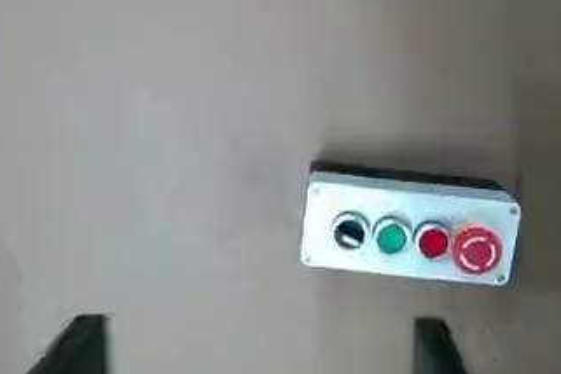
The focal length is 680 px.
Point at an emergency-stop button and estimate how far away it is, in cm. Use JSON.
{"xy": [477, 249], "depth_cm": 52.4}
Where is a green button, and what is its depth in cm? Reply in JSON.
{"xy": [392, 236], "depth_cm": 53.4}
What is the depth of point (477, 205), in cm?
53.8
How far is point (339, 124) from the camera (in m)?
0.59
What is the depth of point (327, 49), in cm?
58.2
